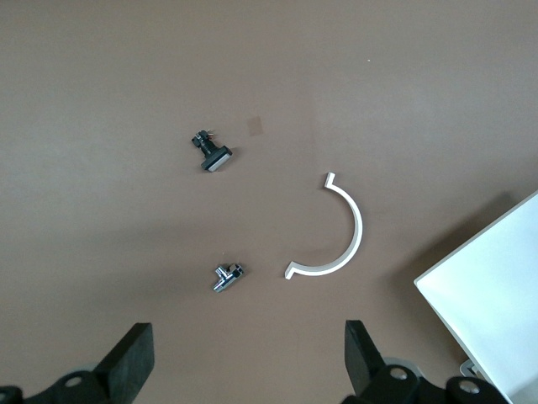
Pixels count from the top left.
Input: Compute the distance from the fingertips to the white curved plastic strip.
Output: The fingertips are 0.400 m from the white curved plastic strip.
